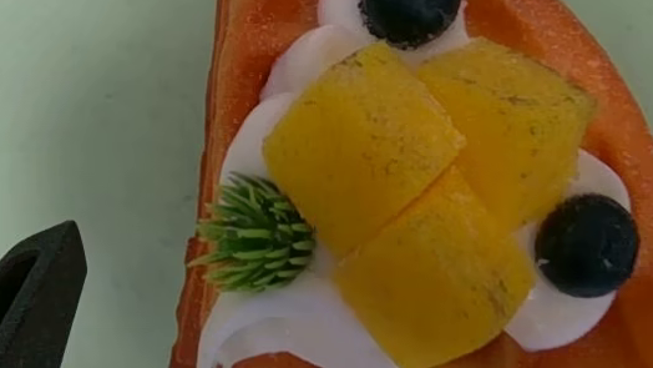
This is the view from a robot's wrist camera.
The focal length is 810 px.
Find which of the waffle toy at [440, 197] and pixel [639, 172] lies farther from the camera.
=> pixel [639, 172]
Find which of pixel [389, 141] and pixel [52, 16] lies farther from the camera.
=> pixel [52, 16]
Find which of pixel [542, 262] and pixel [95, 144] lies farther from the camera.
=> pixel [95, 144]
What depth does the camera see pixel [627, 328] at in centimetres?
=> 11.7
Are the camera and pixel [623, 100] separated by more than 24 cm? Reply YES or NO.
=> NO.
